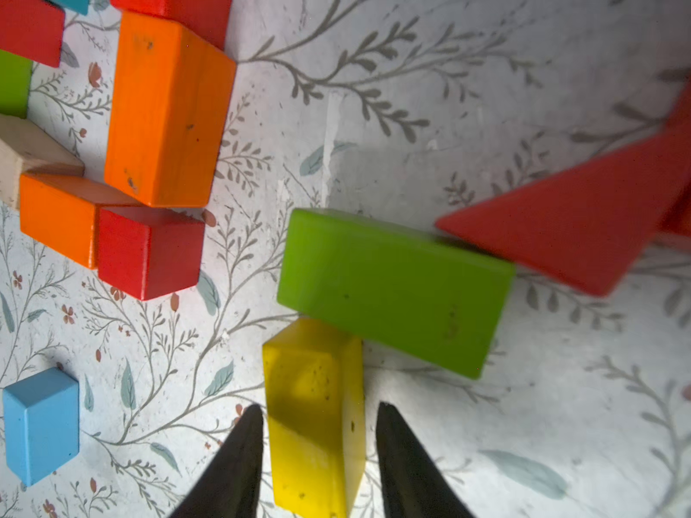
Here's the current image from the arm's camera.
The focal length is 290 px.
The gap between the jaw tips and the yellow block near (314, 417) is about 0.6 cm.
The arm's lateral step to align the jaws with the light blue block near (40, 424) is 18.1 cm to the left.
The lateral shift required before the jaws line up with the red wedge near (573, 234) is 5.3 cm to the right.
To grasp the loose green brick near (393, 291), the jaws have to slide right.
Along the tool axis, the light blue block near (40, 424) sits beyond the tool tip by 5.6 cm.
